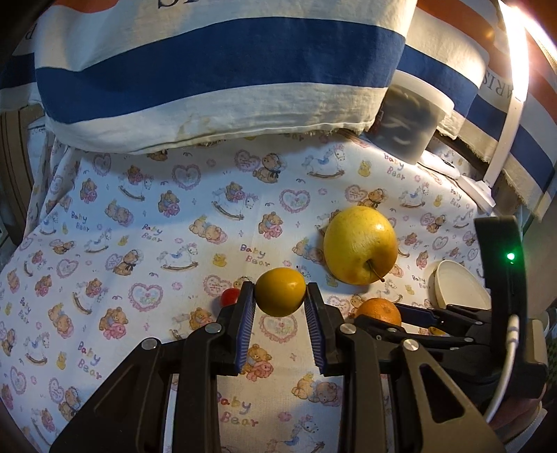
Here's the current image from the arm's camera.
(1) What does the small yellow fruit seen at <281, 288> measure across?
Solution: 2.7 cm
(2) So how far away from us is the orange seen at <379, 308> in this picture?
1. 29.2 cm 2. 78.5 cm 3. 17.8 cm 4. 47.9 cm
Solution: 3
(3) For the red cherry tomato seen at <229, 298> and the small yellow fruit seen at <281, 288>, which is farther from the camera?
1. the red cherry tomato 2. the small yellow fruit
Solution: 1
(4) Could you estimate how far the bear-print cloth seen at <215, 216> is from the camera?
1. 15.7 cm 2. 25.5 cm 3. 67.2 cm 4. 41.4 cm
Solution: 2
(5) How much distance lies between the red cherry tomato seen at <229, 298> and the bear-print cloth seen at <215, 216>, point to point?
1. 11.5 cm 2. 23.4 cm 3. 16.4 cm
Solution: 1
